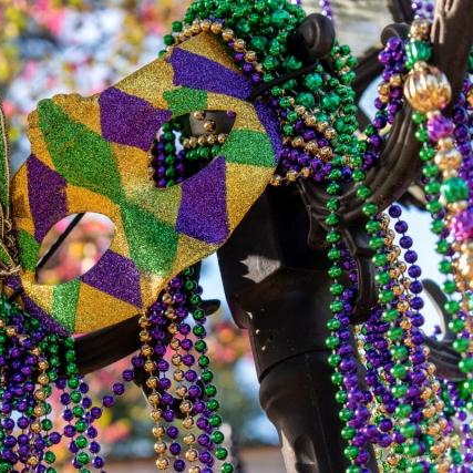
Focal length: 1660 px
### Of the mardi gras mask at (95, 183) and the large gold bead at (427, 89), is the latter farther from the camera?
Nope.

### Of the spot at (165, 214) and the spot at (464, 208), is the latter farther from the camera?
Nope.

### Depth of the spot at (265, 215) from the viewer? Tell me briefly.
The depth is 1.111 metres.

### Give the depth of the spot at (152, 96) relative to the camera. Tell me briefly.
Depth: 1.098 metres.

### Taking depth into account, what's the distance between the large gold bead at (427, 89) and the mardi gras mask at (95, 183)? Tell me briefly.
About 0.253 metres apart.

